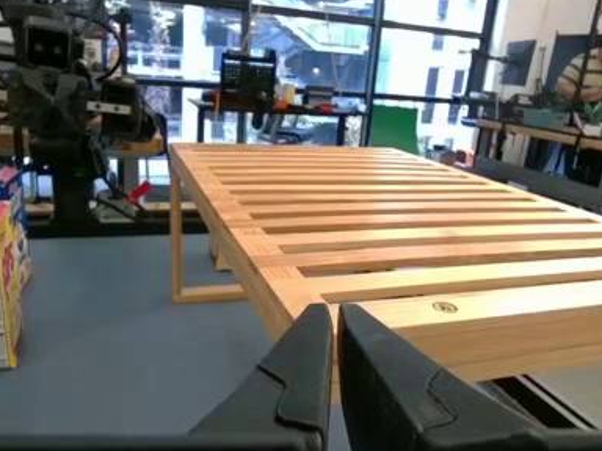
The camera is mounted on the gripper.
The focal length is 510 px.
1. Which is the more distant of the spot at 455,68 and the spot at 319,339?
(a) the spot at 455,68
(b) the spot at 319,339
a
2. Which would the camera see as farther away: the spot at 96,346 or the spot at 598,349?
(a) the spot at 96,346
(b) the spot at 598,349
a
3. What is the distance between the camera and the spot at 449,111?
(a) 358.5 cm
(b) 85.7 cm
(c) 175.3 cm
(d) 41.9 cm
a
4. Is the distance from the camera to the spot at 72,254 greater than the distance to the spot at 453,307?
(a) Yes
(b) No
a
5. Using depth, how far is the spot at 449,111 from the spot at 72,254?
(a) 166.1 cm
(b) 82.0 cm
(c) 40.4 cm
(d) 336.6 cm
d
